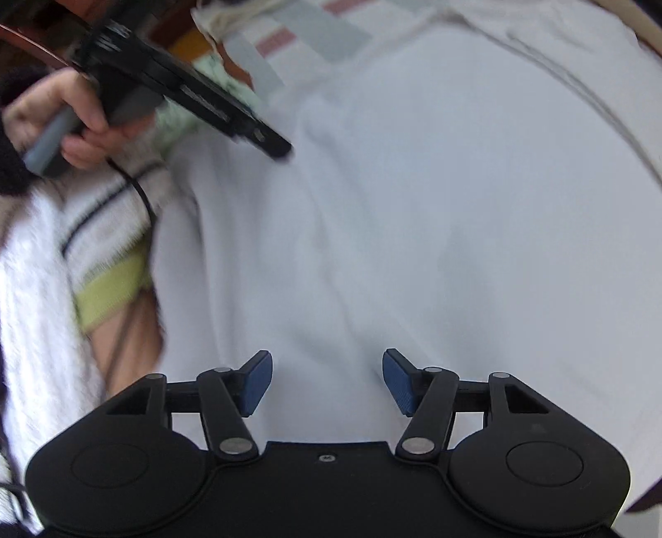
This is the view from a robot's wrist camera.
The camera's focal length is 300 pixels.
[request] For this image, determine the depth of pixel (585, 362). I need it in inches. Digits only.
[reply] 5.3
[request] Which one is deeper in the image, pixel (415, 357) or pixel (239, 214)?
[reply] pixel (239, 214)
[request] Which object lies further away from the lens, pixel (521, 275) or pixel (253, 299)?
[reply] pixel (253, 299)
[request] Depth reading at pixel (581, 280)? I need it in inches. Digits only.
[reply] 5.7
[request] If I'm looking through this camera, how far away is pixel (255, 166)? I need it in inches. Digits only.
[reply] 10.1
